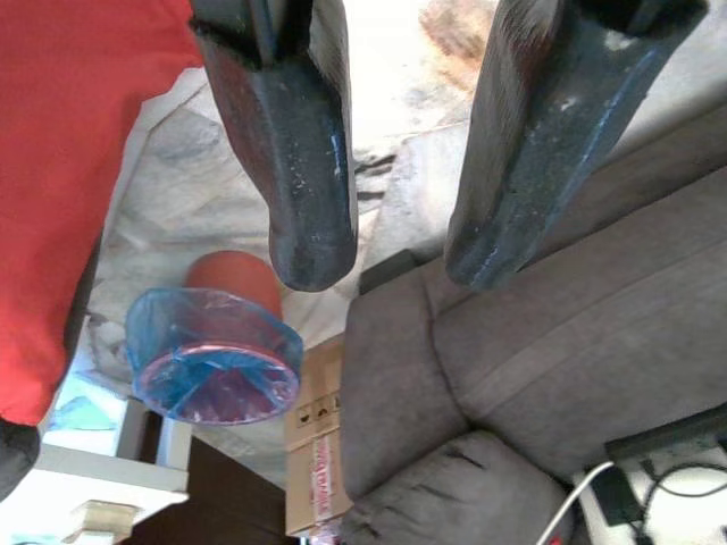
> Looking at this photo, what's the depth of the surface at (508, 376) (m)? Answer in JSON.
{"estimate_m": 0.63}
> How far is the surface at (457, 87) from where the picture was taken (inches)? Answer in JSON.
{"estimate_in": 28}
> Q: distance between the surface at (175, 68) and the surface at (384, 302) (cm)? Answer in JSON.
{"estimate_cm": 52}
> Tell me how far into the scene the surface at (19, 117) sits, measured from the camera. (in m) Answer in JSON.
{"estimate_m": 0.33}
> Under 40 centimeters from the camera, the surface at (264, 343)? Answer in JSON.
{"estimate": false}
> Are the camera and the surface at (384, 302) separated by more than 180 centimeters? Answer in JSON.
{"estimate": false}
